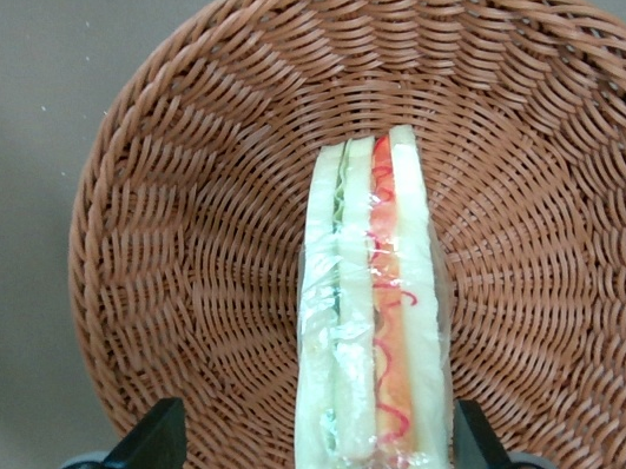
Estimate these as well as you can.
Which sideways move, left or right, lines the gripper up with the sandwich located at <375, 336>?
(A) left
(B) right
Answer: B
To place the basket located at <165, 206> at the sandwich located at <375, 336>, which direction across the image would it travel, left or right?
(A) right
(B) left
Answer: A
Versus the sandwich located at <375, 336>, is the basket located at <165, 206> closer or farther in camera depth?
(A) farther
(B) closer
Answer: A
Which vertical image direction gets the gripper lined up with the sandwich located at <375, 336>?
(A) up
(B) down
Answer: A
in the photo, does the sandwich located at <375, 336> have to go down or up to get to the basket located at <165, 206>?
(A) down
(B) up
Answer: B
